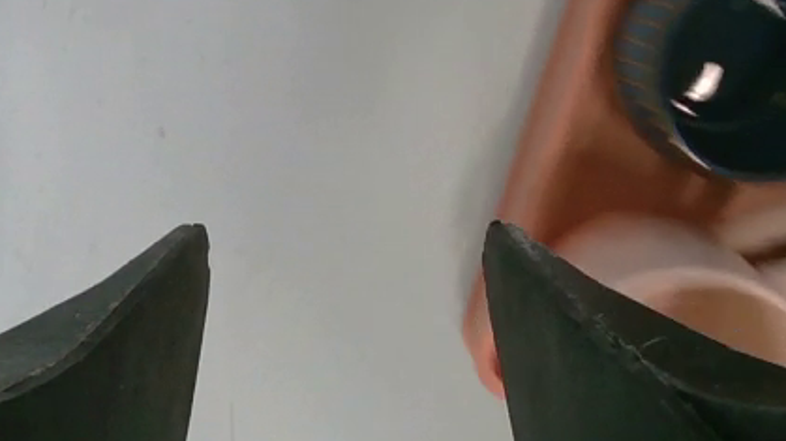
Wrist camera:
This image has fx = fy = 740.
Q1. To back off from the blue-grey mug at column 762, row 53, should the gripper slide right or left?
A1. Left

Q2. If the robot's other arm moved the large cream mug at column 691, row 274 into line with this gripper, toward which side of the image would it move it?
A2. Left

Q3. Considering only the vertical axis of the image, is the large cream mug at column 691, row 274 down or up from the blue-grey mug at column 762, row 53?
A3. Down

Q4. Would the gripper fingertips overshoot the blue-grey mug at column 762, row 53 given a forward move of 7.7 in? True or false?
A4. True

